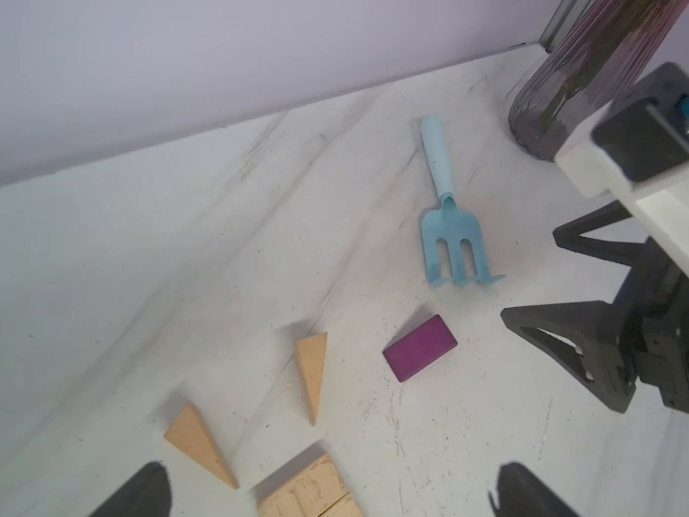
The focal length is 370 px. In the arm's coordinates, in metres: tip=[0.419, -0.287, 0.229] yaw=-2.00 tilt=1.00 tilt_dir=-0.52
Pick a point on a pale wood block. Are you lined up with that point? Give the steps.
Pale wood block: pixel (315, 489)
Going straight down, the gripper lands at: (302, 498)
Gap right in the picture: about 0.008 m
Gap up in the picture: about 0.006 m
Picture right, in the arm's axes = (cos(yaw), sin(yaw)) = (cos(-2.00), sin(-2.00)) = (-0.416, -0.909)
Picture up, in the arm's axes = (-sin(yaw), cos(yaw)) = (0.909, -0.416)
Move = gap right * picture right + gap up * picture up = 0.008 * (-0.416, -0.909) + 0.006 * (0.909, -0.416) = (0.002, -0.010) m
New position = tip + move = (0.419, -0.287) + (0.002, -0.010) = (0.421, -0.297) m
Length of the move = sqrt(0.002^2 + (-0.010)^2) = 0.010 m
Lined up (within 0.02 m)? 0.010 < 0.02, so yes
